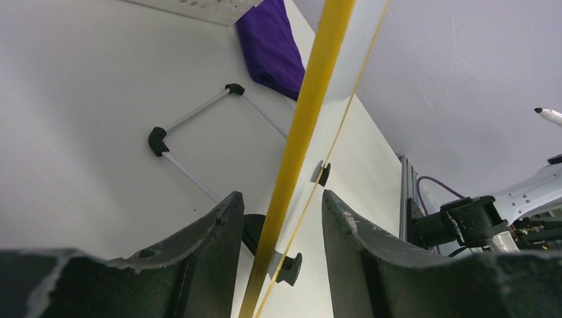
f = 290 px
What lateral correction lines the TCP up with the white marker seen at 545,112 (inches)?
8.0 inches to the right
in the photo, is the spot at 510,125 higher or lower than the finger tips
higher
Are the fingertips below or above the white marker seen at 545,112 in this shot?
below
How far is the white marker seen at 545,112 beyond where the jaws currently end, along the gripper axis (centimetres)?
8.5 centimetres
